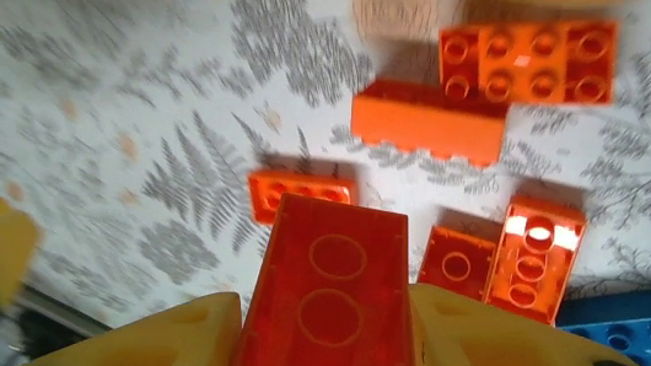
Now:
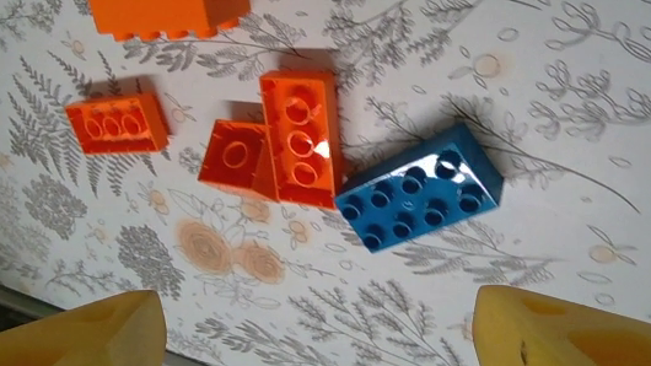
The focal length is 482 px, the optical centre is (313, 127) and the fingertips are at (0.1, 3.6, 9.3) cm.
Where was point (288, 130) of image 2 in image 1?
[520, 254]
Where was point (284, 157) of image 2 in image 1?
[503, 275]
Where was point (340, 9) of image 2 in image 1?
[611, 157]
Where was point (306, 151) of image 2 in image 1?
[535, 276]
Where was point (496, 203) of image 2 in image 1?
out of view
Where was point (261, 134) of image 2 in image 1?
[485, 251]
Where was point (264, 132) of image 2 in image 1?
[491, 250]
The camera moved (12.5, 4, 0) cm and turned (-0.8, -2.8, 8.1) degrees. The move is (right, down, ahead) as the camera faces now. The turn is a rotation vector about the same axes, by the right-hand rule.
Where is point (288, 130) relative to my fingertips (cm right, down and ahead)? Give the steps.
Match in image 1: (520, 254)
Lens distortion: small
With the camera's turn undone = (520, 254) rotated by (0.8, 2.8, -8.1) degrees = (564, 217)
Shift in x = 564 - 288 = 276 px
Pixels from centre = 564 - 313 = 251 px
Depth = (focal length * move right - pixels from centre * move ahead) / shift = (482 * 12.5 - 251 * 0) / 276 = (6025 - 0) / 276 = 6025 / 276 = 21.8 cm
Right of the camera = (x - centre x) * depth / focal length = (288 - 313) * 21.8 / 482 = -1.1 cm
Down from the camera = (y - centre y) * depth / focal length = (130 - 127) * 21.8 / 482 = 0.1 cm
Offset = (right, down, depth) - fingertips = (-1.1, 0.1, 21.8) - (0.1, 3.6, 9.3) = (-1.2, -3.5, 12.5) cm
If I closed now, would that point be between the fingertips? no
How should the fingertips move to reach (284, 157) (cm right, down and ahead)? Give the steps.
Match in image 1: (503, 275)
Lens distortion: small
With the camera's turn undone = (503, 275) rotated by (0.8, 2.8, -8.1) degrees = (549, 240)
Shift in x = 549 - 284 = 265 px
Pixels from centre = 549 - 313 = 236 px
Depth = (focal length * move right - pixels from centre * move ahead) / shift = (482 * 12.5 - 236 * 0) / 265 = (6025 - 0) / 265 = 6025 / 265 = 22.7 cm
Right of the camera = (x - centre x) * depth / focal length = (284 - 313) * 22.7 / 482 = -1.4 cm
Down from the camera = (y - centre y) * depth / focal length = (157 - 127) * 22.7 / 482 = 1.4 cm
Offset = (right, down, depth) - fingertips = (-1.4, 1.4, 22.7) - (0.1, 3.6, 9.3) = (-1.5, -2.2, 13.4) cm
If I closed now, would that point be between the fingertips? no
